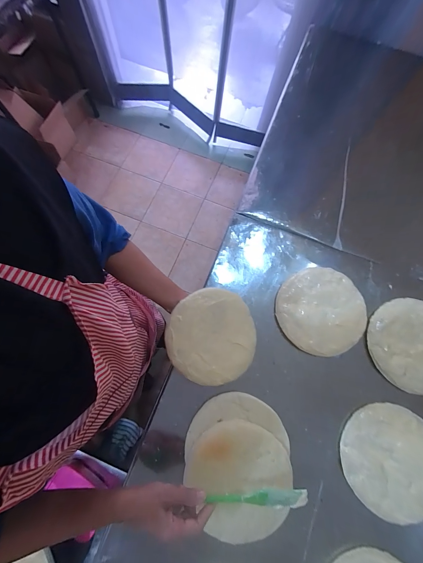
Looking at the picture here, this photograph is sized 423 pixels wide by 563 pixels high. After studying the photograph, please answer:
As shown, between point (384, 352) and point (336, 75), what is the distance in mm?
994

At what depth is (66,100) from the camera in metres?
1.506

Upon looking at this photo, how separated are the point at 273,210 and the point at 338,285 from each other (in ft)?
0.974

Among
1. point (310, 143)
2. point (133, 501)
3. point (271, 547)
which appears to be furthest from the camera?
point (310, 143)

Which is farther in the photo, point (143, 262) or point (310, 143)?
point (310, 143)

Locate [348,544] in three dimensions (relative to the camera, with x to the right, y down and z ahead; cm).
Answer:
(25.6, 49.6, 47.9)

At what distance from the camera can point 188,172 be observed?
1.593 meters

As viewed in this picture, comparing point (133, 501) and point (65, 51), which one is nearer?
point (133, 501)

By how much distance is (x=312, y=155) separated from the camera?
0.822 m

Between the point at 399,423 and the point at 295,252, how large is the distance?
416 millimetres

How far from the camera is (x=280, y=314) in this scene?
0.567 m

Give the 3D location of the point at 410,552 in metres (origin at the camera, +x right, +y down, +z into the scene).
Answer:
(0.373, 0.512, 0.486)

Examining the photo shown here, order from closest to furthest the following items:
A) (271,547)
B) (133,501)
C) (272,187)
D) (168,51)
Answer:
1. (133,501)
2. (271,547)
3. (272,187)
4. (168,51)

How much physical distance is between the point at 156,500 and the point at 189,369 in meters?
0.200

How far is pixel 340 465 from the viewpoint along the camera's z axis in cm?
51.8

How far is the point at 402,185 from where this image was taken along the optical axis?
872 millimetres

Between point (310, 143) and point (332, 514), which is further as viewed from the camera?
point (310, 143)

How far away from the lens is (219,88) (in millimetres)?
1376

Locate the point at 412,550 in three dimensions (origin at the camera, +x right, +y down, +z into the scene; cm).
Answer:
(37.7, 50.6, 48.5)

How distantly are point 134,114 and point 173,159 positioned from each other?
0.519m

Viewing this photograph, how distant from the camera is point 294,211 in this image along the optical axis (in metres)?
0.746

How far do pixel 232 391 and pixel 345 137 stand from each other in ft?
2.864

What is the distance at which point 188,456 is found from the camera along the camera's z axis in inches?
18.45
